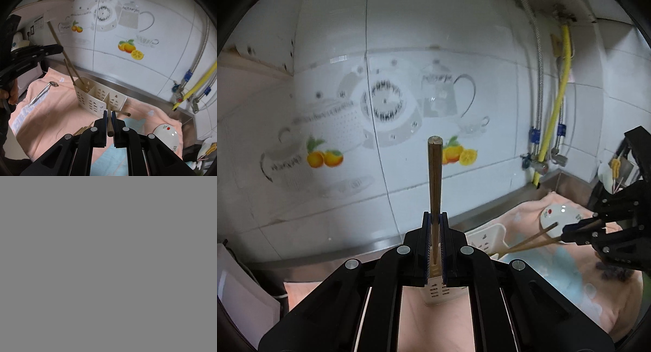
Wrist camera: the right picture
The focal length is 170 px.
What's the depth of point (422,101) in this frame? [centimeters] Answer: 26.1 cm.
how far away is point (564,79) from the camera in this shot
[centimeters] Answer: Depth: 28.0 cm.
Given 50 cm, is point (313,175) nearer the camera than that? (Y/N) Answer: Y
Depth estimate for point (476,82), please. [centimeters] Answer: It's roughly 28.4 cm from the lens.
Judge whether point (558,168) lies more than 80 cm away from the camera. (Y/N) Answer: N
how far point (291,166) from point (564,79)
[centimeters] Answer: About 62.3 cm.
